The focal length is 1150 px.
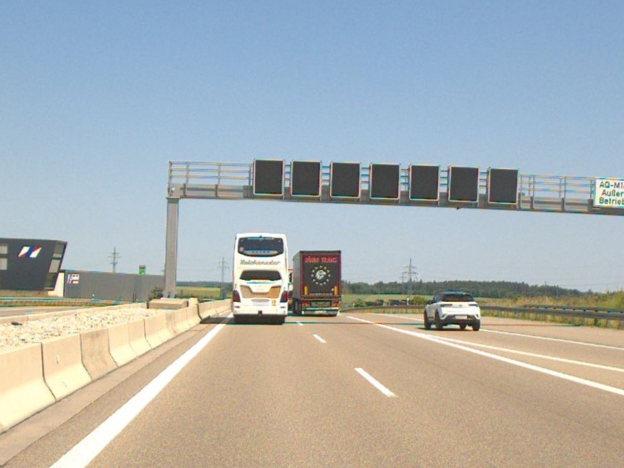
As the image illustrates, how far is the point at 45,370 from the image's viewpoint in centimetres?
1549

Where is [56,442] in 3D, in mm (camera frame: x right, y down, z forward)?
(-2519, 1961, 11170)

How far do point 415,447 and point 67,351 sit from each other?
7.92 meters

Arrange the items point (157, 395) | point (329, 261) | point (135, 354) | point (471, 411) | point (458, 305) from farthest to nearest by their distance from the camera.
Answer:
point (329, 261) → point (458, 305) → point (135, 354) → point (157, 395) → point (471, 411)

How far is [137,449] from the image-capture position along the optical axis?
1079cm

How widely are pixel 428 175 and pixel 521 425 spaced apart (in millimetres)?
41783

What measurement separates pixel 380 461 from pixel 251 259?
134 feet

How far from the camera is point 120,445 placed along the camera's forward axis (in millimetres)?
11000

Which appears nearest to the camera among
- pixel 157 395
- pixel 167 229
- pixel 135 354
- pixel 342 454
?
pixel 342 454

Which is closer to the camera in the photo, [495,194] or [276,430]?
[276,430]

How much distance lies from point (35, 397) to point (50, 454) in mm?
4060

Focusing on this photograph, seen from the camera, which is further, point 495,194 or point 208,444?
point 495,194

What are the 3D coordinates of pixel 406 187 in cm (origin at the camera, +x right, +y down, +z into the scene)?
(451, -213, 5511)

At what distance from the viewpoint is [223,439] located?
11754mm

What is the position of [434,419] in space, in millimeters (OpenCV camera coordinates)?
(1476, 2125, 13729)

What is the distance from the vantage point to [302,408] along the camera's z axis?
48.0 ft

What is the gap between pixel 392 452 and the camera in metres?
10.8

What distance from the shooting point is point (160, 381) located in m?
18.6

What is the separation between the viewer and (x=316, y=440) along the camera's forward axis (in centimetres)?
1147

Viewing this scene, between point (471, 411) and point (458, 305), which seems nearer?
point (471, 411)

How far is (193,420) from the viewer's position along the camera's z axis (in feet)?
43.3

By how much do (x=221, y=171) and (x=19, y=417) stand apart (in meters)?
42.3

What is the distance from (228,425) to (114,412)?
1850 mm
